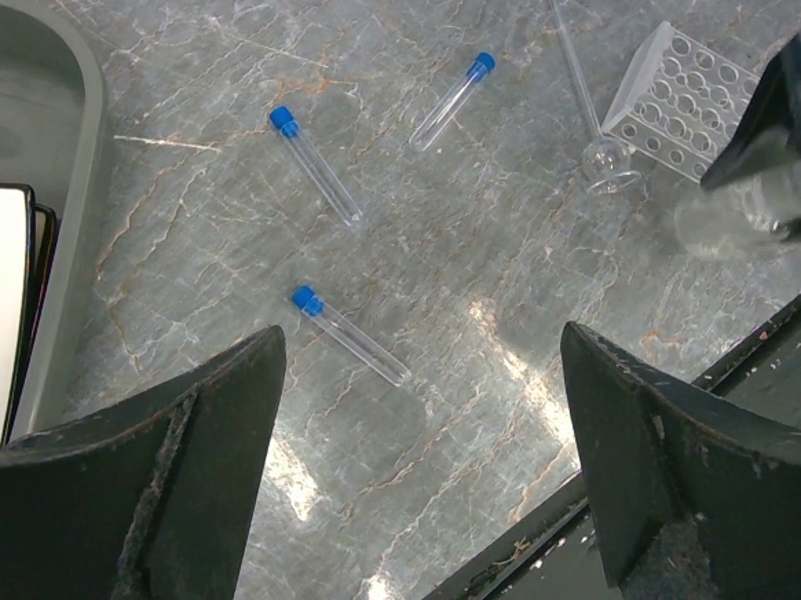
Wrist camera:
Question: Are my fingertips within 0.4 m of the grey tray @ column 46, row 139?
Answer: Yep

